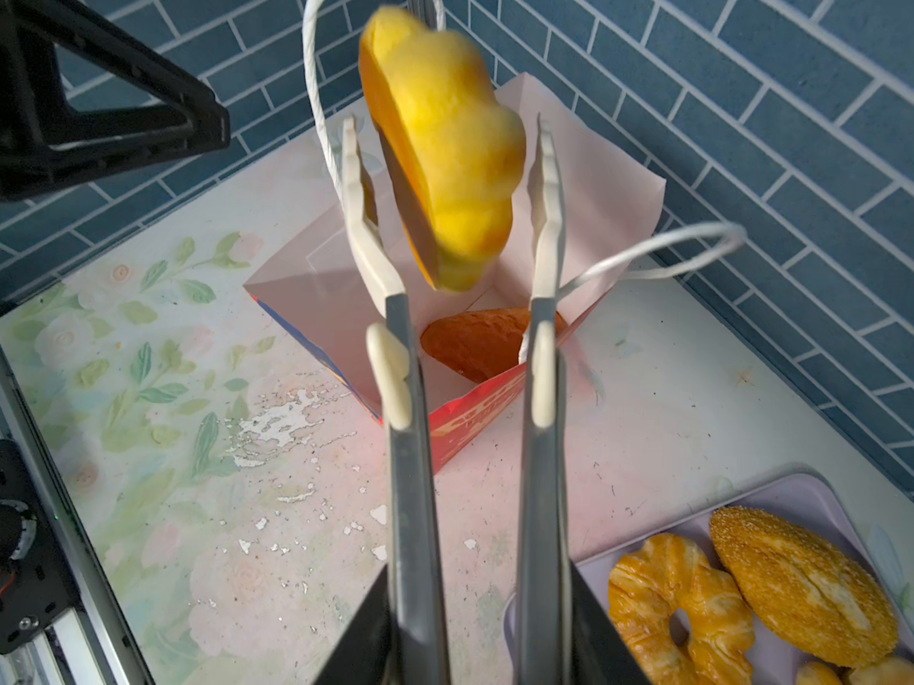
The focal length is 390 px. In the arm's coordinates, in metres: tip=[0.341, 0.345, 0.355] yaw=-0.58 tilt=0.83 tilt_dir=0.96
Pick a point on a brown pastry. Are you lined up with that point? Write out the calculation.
Brown pastry: at (811, 593)
Where the gripper would land, going straight down: (459, 531)
Offset right in the image ≈ 0.311 m
Offset up in the image ≈ -0.048 m
Image right, in the arm's axes = (cos(yaw), sin(yaw)) = (cos(-0.58), sin(-0.58)) = (0.836, -0.548)
Image up, in the arm's axes = (-sin(yaw), cos(yaw)) = (0.548, 0.836)
Move = offset right * image right + offset up * image up = 0.311 * (0.836, -0.548) + (-0.048) * (0.548, 0.836) = (0.234, -0.211) m
Goal = tip + move = (0.341, 0.345) + (0.234, -0.211) = (0.575, 0.134) m
Length of the move = sqrt(0.234^2 + (-0.211)^2) = 0.315 m
Lined up (within 0.02 m)? 0.315 >= 0.02, so no
